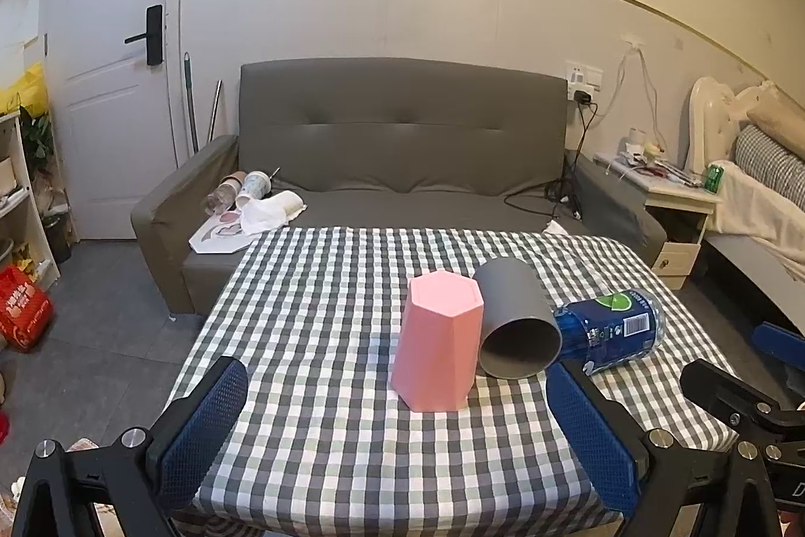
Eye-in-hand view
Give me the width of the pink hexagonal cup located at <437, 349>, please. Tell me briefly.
I'd say 2.2 in.

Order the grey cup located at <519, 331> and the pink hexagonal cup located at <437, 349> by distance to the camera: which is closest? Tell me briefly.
The pink hexagonal cup.

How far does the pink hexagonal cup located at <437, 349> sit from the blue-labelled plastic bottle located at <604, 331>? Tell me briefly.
It comes to 5.7 in.

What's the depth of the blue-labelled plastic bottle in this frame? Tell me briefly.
Approximately 10.2 in.

